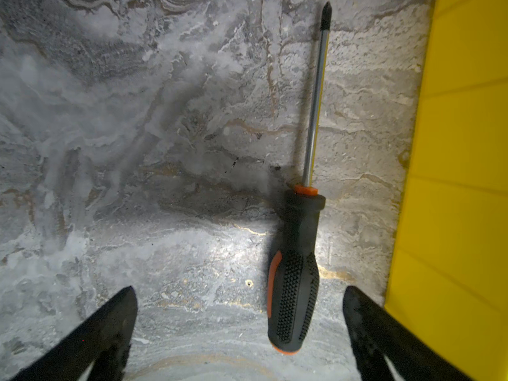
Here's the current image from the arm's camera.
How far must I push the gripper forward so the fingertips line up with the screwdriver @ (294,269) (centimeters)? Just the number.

3.0

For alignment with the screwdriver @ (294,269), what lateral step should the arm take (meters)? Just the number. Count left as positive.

-0.031

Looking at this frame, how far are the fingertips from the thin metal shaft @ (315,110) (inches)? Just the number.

4.4

